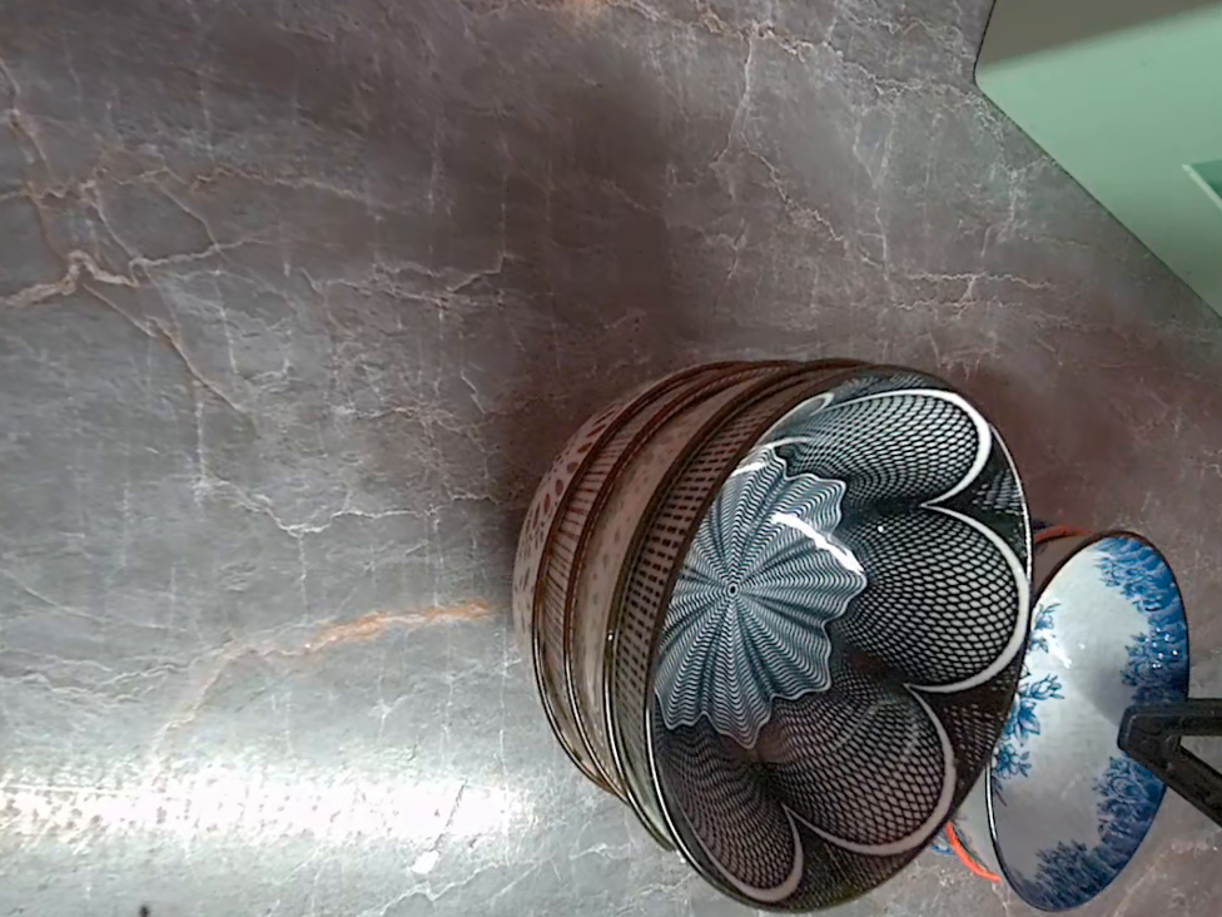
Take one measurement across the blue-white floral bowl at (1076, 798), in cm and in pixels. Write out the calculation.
True span ≈ 12.1 cm
Edges: (1043, 908), (1134, 534)
Apparent span = sqrt((1134 - 1043)^2 + (908 - 534)^2) = 385 px
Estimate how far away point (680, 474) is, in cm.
16.4
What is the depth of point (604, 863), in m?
0.299
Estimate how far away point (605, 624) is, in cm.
16.6
